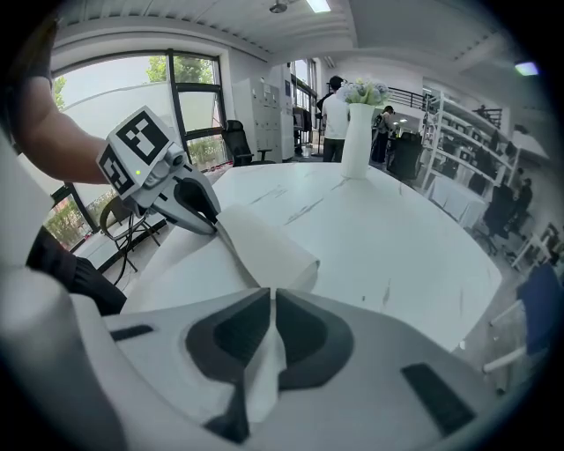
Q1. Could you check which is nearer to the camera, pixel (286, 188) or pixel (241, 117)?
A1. pixel (286, 188)

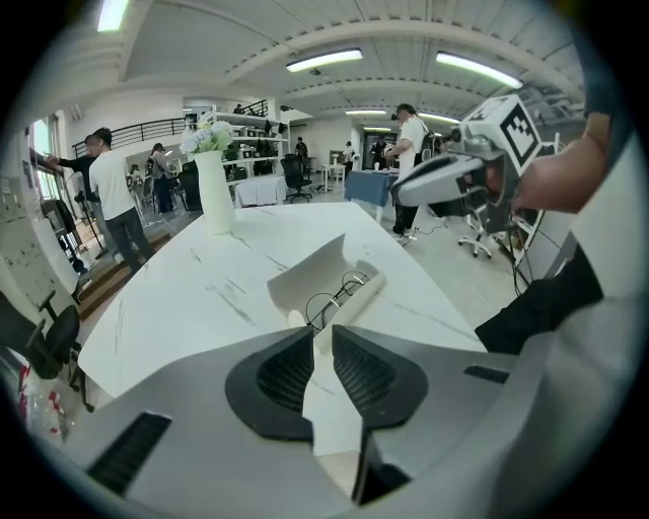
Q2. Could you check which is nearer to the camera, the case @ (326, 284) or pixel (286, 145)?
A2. case @ (326, 284)

